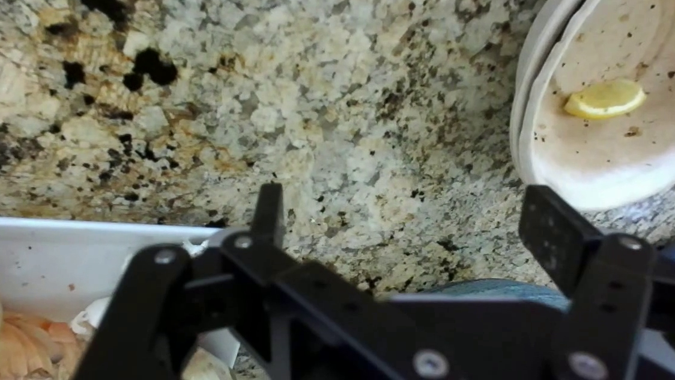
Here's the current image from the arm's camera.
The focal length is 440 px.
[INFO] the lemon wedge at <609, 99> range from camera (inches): 12
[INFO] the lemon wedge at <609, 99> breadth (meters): 0.03
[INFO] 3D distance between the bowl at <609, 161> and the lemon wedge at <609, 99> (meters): 0.05
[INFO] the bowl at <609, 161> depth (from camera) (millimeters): 329
